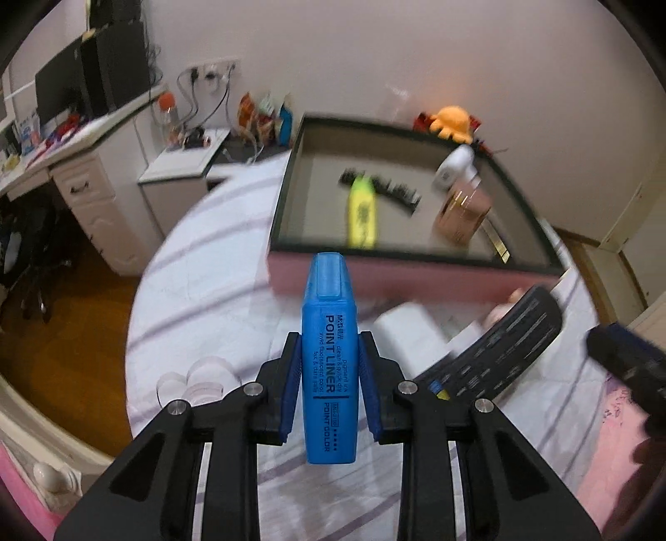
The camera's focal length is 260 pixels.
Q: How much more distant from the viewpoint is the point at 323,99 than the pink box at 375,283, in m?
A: 0.722
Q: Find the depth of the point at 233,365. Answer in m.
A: 0.162
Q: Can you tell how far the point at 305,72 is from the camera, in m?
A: 0.811
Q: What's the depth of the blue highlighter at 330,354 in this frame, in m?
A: 0.112
